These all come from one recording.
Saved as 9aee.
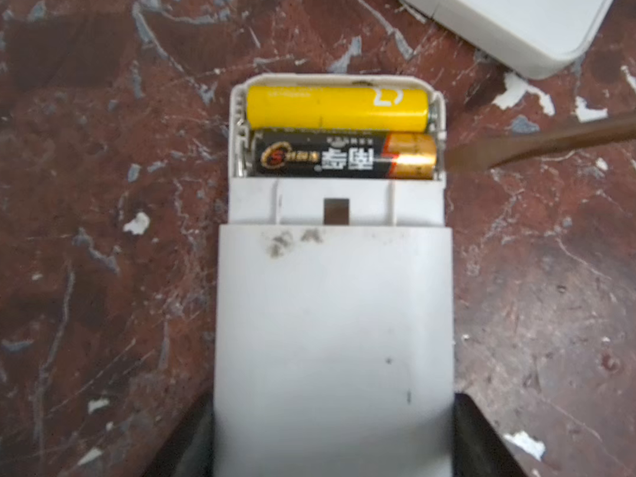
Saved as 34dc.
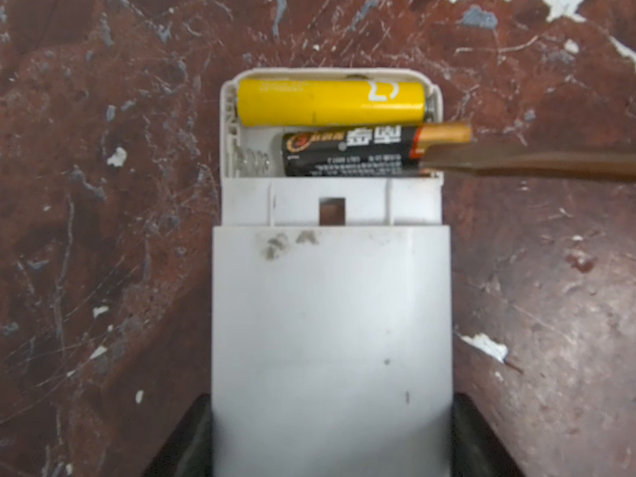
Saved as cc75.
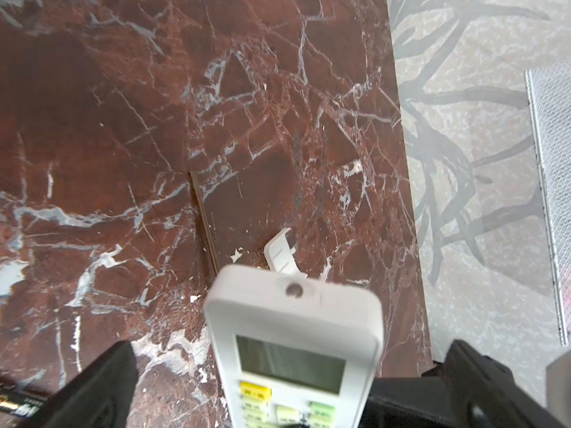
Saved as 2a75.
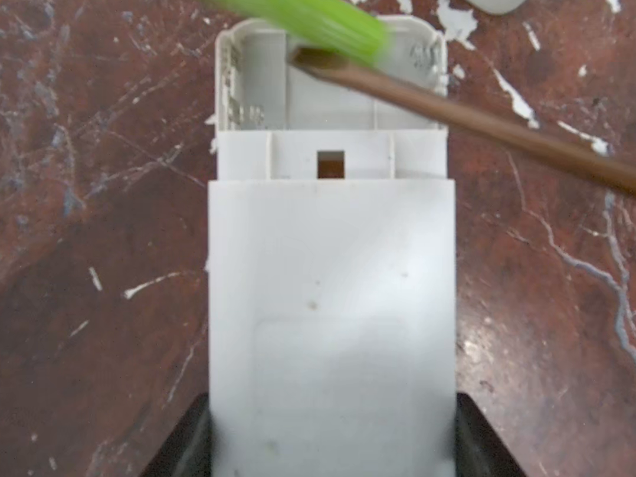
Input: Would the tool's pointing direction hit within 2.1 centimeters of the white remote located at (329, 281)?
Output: No
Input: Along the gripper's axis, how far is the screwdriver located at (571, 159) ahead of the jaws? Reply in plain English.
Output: The screwdriver located at (571, 159): 3.2 centimeters.
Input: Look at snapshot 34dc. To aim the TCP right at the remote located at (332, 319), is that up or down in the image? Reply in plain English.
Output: In the picture, up.
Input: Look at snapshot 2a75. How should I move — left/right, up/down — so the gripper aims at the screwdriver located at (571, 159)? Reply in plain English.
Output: That's 6.1 centimeters to the right and 5.0 centimeters up.
